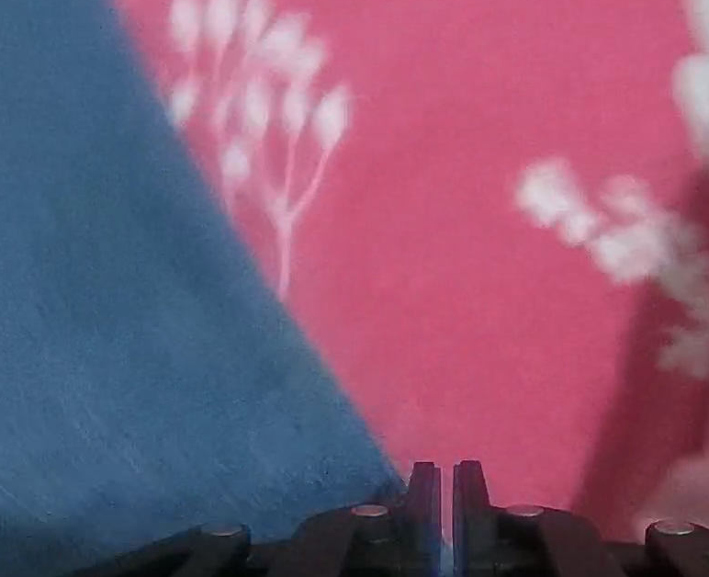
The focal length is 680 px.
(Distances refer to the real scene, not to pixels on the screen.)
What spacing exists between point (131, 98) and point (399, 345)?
0.104 m

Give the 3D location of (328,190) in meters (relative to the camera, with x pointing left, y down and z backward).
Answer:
(0.008, -0.029, -0.205)

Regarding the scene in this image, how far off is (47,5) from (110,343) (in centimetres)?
10.0

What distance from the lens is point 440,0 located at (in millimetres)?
249

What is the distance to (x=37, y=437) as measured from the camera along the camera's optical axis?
0.496 ft

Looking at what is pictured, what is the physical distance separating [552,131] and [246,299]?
144mm

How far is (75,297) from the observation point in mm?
162

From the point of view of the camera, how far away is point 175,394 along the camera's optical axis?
0.163 metres

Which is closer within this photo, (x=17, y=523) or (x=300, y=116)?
(x=17, y=523)

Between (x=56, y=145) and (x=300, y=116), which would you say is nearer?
(x=56, y=145)

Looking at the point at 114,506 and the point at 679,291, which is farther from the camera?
the point at 679,291

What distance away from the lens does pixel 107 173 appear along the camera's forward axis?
0.560ft

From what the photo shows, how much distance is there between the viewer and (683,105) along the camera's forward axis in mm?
300

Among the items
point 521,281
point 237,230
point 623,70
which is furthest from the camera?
point 623,70

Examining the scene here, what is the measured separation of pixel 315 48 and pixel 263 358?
10.8cm

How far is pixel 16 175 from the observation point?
16.3 centimetres

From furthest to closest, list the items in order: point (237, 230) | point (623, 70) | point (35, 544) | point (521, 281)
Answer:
point (623, 70) → point (521, 281) → point (237, 230) → point (35, 544)

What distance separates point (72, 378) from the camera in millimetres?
157

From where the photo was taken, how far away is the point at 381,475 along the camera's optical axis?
171 millimetres

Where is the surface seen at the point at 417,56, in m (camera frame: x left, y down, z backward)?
(-0.021, -0.083, -0.235)

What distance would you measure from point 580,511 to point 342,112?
0.148 meters

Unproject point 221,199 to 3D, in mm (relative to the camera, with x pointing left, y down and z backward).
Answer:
(38, -25, -192)

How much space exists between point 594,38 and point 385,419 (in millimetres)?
204
